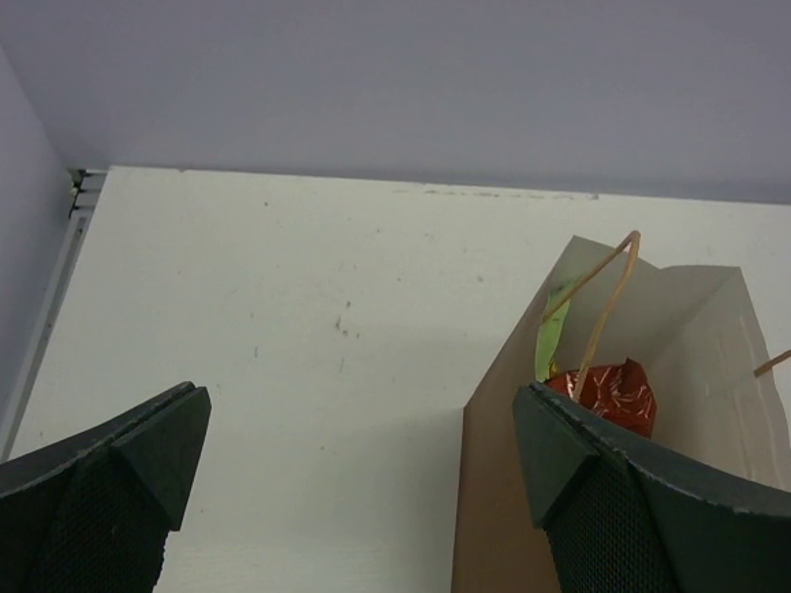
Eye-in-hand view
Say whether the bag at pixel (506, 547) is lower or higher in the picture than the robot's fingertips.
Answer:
lower
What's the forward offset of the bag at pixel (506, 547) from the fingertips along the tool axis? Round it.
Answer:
~4 centimetres
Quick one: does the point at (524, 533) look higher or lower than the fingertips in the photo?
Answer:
lower
